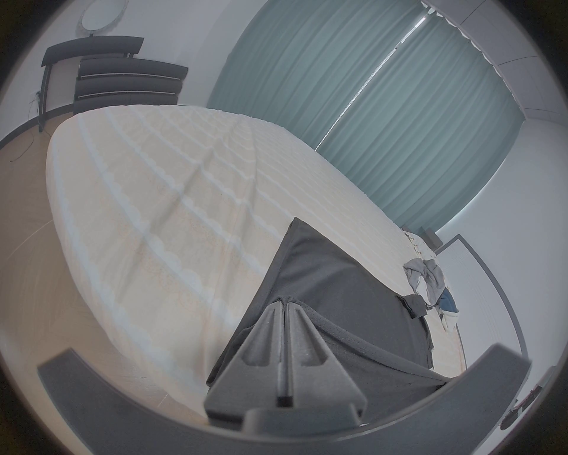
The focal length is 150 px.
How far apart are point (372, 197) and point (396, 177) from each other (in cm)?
33.3

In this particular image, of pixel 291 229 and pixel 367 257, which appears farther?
pixel 367 257

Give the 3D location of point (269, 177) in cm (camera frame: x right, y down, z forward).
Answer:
(-3.6, -13.0, 38.5)

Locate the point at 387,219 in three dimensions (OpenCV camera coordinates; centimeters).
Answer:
(87.9, -7.0, 114.0)

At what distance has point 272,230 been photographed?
0.263m

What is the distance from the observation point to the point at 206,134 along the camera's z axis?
14.29 inches

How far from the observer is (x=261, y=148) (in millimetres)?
509

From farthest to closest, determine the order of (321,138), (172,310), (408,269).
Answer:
1. (321,138)
2. (408,269)
3. (172,310)

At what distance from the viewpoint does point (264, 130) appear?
2.492 feet

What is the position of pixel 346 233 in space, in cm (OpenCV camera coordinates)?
(18.4, 1.7, 42.6)

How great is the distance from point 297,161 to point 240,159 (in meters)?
0.352

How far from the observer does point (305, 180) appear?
52.2 centimetres

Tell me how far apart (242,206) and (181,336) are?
0.200 meters

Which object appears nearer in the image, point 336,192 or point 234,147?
point 234,147

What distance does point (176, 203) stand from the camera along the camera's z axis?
0.610ft

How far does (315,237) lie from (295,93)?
5.683 feet

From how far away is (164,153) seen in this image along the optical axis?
0.228 metres

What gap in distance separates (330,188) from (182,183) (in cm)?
57.9

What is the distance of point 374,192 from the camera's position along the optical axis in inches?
58.37

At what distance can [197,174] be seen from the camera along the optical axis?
24.4 centimetres

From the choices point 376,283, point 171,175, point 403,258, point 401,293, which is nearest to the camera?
point 171,175

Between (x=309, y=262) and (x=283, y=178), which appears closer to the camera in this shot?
(x=309, y=262)

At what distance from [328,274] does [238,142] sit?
17.80 inches
